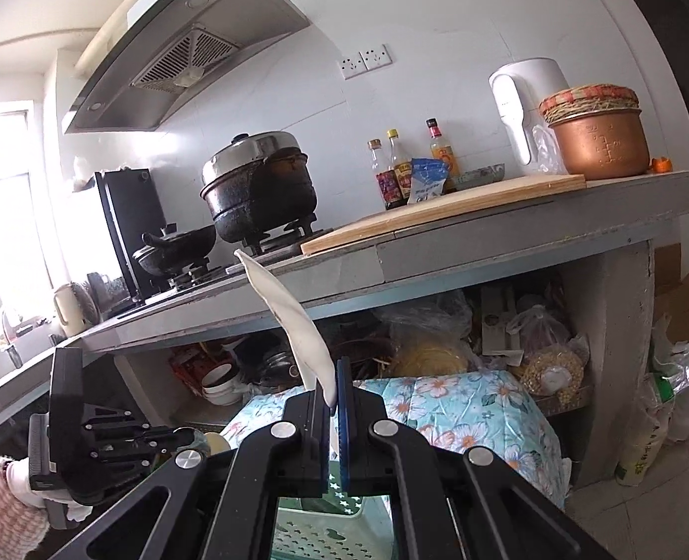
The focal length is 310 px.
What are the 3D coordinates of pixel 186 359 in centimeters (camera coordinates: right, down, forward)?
(-61.9, 30.9, 106.0)

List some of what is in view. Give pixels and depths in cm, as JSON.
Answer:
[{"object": "paddle", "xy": [295, 325], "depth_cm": 11.1}, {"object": "caddy", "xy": [334, 538], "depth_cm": 19.8}]

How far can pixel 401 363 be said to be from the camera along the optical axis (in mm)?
688

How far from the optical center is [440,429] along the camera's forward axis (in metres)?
0.376

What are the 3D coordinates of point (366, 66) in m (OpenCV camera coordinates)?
(0.081, -0.715, 0.842)

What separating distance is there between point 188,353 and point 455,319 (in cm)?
101.2

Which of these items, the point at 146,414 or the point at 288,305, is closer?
the point at 288,305

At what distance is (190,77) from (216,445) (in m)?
1.154

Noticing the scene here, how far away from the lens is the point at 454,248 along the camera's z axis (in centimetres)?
40.5

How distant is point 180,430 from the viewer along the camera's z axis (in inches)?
9.77

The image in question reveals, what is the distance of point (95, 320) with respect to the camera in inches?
46.54

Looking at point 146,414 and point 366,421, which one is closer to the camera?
point 366,421

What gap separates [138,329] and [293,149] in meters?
0.607

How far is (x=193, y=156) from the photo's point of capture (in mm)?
1130

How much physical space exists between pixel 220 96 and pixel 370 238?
1.052 m

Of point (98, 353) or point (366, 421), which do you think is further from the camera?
point (98, 353)

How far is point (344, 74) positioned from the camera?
87.2cm

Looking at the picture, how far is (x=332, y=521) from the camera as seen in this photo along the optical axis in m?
0.185
